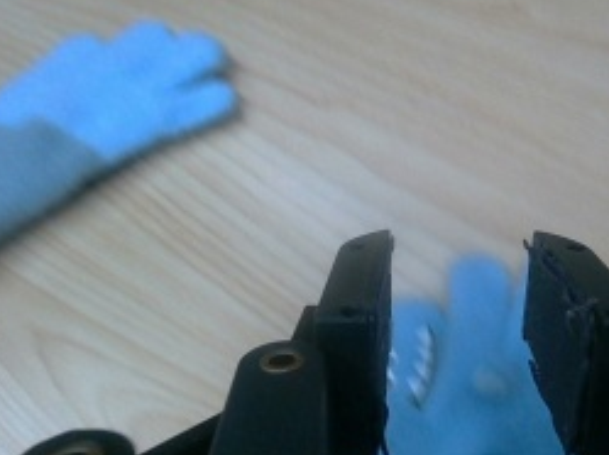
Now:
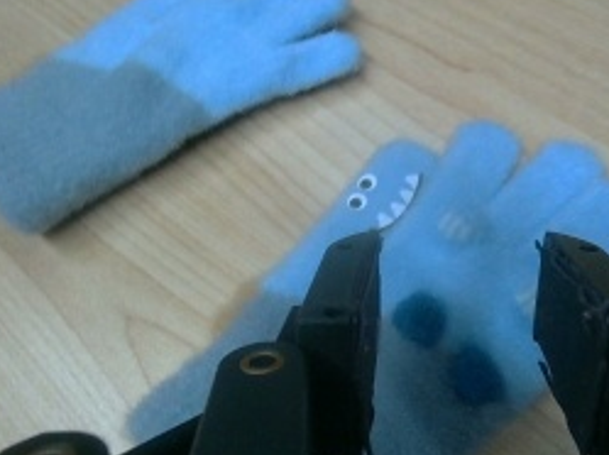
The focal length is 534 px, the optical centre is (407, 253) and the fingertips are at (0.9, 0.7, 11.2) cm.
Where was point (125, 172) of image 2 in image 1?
[30, 211]
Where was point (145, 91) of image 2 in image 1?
[45, 142]
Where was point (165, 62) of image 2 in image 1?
[62, 116]
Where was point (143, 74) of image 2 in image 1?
[42, 127]
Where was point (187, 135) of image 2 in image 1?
[85, 177]
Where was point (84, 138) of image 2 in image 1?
out of view
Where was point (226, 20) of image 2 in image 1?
[117, 76]
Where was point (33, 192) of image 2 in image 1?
out of view
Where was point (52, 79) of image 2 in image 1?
out of view
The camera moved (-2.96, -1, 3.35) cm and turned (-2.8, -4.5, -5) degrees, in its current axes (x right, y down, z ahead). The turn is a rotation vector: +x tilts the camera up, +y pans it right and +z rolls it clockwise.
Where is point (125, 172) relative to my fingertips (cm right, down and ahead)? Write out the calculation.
Match in image 1: (30, 211)
Lens distortion: small, but the parallax is too slight for a reliable depth
Depth by eye ≈ 15.5 cm
Right of the camera = (x - centre x) · depth / focal length = (125 - 407) · 15.5 / 534 = -8.2 cm
Down from the camera = (y - centre y) · depth / focal length = (172 - 253) · 15.5 / 534 = -2.4 cm
From the fingertips = (right, down, depth) - fingertips = (-8.2, -2.4, 15.5) - (0.9, 0.7, 11.2) = (-9.1, -3.1, 4.3) cm
Between the fingers? no
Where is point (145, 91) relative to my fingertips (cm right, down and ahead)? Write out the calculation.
Match in image 1: (45, 142)
Lens distortion: small, but the parallax is too slight for a reliable depth
Depth by eye ≈ 16.0 cm
Right of the camera = (x - centre x) · depth / focal length = (145 - 407) · 16.0 / 534 = -7.9 cm
Down from the camera = (y - centre y) · depth / focal length = (91 - 253) · 16.0 / 534 = -4.9 cm
From the fingertips = (right, down, depth) - fingertips = (-7.9, -4.9, 16.0) - (0.9, 0.7, 11.2) = (-8.8, -5.6, 4.8) cm
Between the fingers? no
